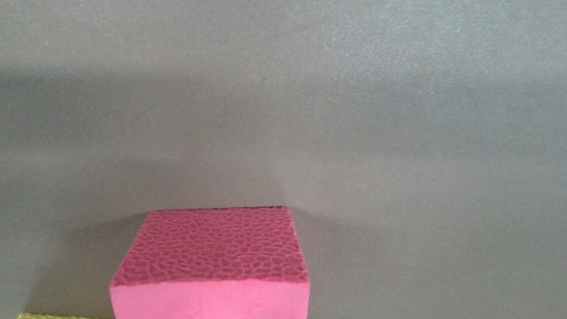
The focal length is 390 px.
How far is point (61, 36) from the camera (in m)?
0.150
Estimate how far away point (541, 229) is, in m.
0.178
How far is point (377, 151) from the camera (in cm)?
16.6
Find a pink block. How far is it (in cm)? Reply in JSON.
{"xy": [211, 282], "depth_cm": 11.6}
